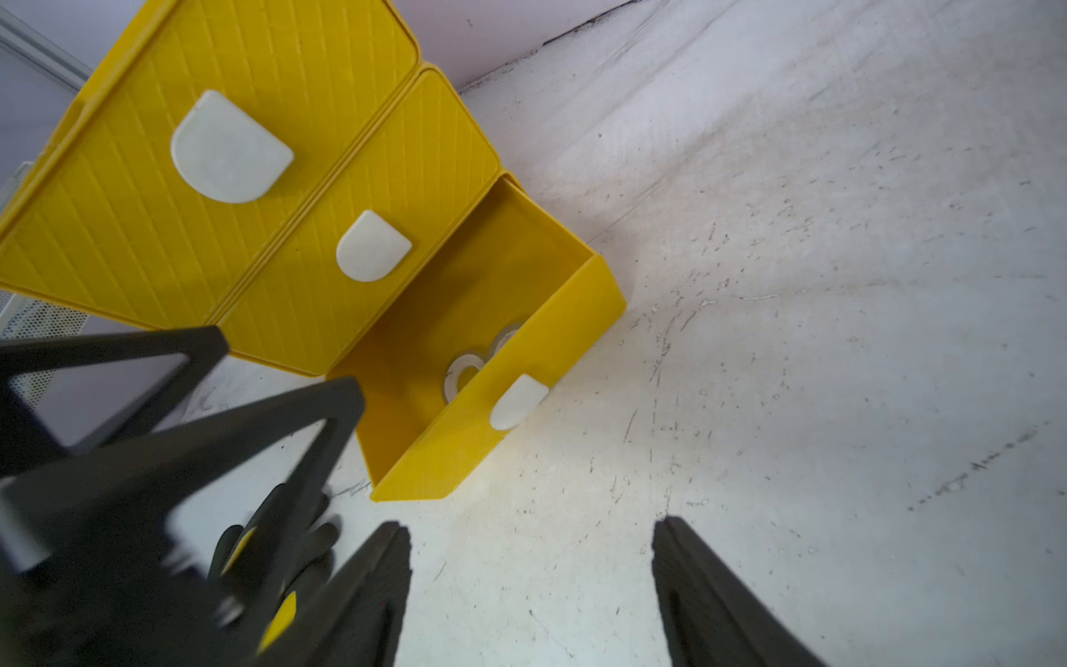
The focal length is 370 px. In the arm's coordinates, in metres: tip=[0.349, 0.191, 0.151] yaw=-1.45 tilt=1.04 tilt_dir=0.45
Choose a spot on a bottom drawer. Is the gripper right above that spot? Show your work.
Bottom drawer: at (513, 272)
Spot straight below the gripper: (650, 540)
Gap right in the picture ≈ -0.080 m
Gap up in the picture ≈ 0.181 m
Picture right, in the arm's axes = (cos(yaw), sin(yaw)) = (cos(-1.45), sin(-1.45)) = (0.121, -0.993)
Picture up, in the arm's axes = (-sin(yaw), cos(yaw)) = (0.993, 0.121)
Move = gap right × picture right + gap up × picture up = -0.080 × (0.121, -0.993) + 0.181 × (0.993, 0.121) = (0.170, 0.101) m
New position = tip + move = (0.349, 0.191) + (0.170, 0.101) = (0.519, 0.292) m
Length of the move = √(0.170² + 0.101²) = 0.198 m
Lined up (within 0.02 m)? 0.198 ≥ 0.02, so no
